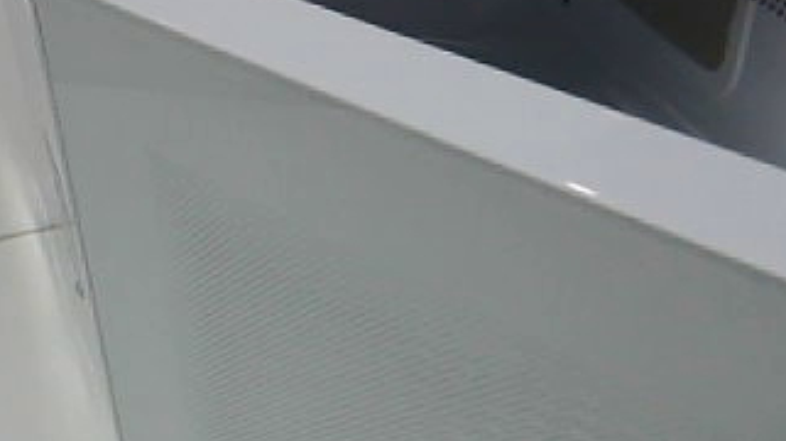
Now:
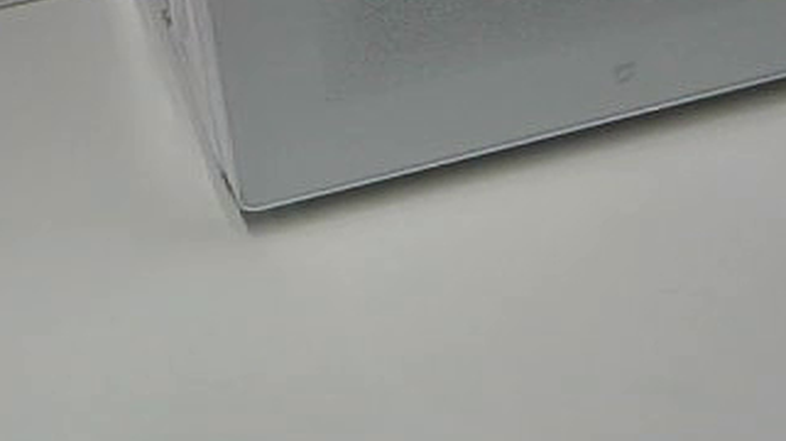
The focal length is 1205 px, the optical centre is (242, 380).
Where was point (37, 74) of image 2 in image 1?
out of view
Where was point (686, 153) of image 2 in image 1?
out of view
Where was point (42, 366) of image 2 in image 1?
out of view
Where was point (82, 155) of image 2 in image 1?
out of view
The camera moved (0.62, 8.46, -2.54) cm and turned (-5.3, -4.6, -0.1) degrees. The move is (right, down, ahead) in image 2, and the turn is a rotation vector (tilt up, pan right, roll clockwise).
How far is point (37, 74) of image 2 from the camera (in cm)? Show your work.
In image 1: out of view, so can't triangulate
Depth by eye: about 64.5 cm
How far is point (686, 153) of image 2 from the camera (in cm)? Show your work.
In image 1: out of view, so can't triangulate
Depth by eye: about 53.5 cm
